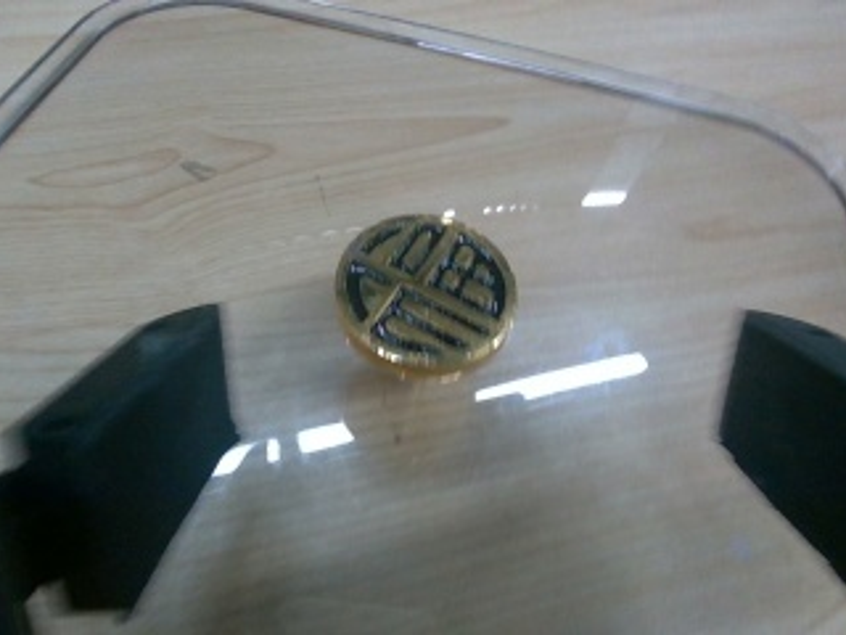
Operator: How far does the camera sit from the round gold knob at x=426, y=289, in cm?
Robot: 10.3 centimeters
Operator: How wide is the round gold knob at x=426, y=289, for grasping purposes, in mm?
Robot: 32 millimeters
